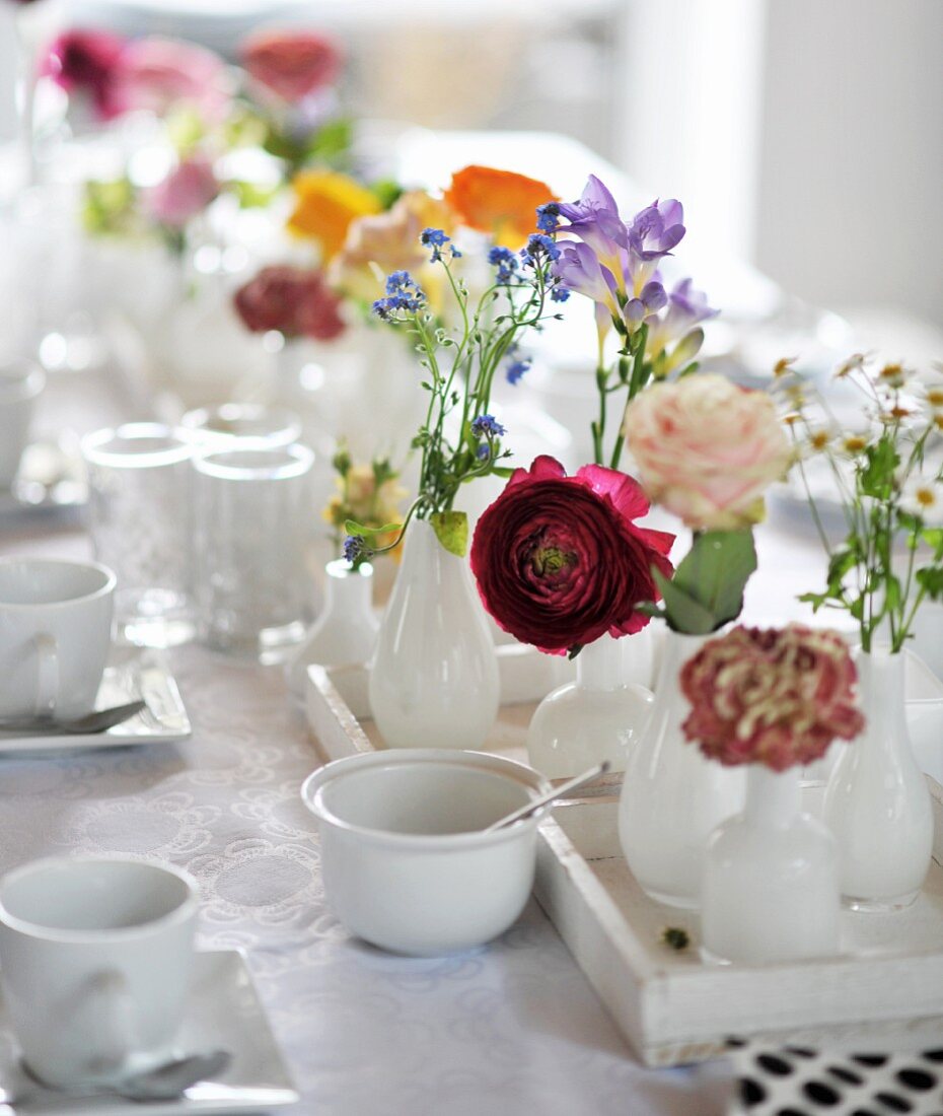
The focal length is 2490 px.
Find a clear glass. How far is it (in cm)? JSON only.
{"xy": [144, 528], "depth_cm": 153.9}
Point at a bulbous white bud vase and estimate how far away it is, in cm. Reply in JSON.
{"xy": [434, 651], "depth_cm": 122.4}
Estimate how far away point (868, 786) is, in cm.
110.3
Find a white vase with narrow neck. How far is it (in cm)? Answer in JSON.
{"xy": [673, 791], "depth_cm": 108.8}
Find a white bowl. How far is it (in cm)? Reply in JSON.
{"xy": [424, 846], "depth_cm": 105.5}
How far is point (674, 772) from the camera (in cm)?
108.8
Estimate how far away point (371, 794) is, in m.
1.136
